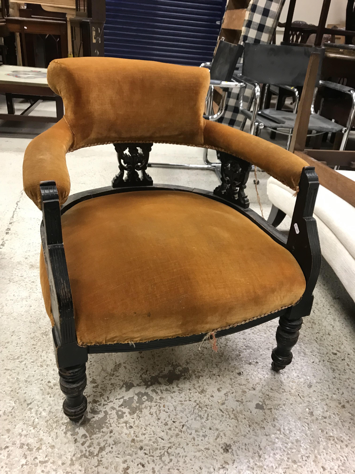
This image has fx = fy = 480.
As for the surface at (99, 299) and the surface at (164, 230), the farther away is the surface at (164, 230).
The straight-line distance between the surface at (204, 253) and the velvet seat cushion at (169, 268) is 8.9 cm.
From the lens, the velvet seat cushion at (169, 268) is about 92.7 cm away.
The 3D distance between the surface at (99, 299) and the surface at (164, 230) comes to 23.6 cm.
